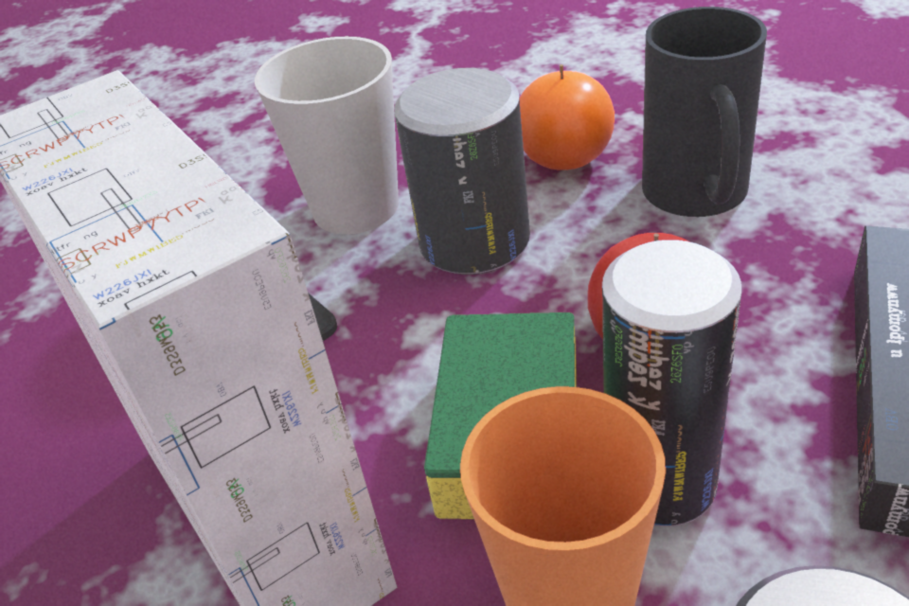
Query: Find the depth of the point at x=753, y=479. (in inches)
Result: Around 17.1 inches.
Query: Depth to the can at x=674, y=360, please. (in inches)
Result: Around 13.5 inches.
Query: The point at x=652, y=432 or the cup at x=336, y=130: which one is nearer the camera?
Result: The point at x=652, y=432.
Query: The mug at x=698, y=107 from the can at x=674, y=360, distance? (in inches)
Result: Around 9.7 inches.
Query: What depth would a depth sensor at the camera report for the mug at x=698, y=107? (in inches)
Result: Around 21.2 inches.
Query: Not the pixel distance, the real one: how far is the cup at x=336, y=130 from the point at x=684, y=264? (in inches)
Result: Around 10.9 inches.
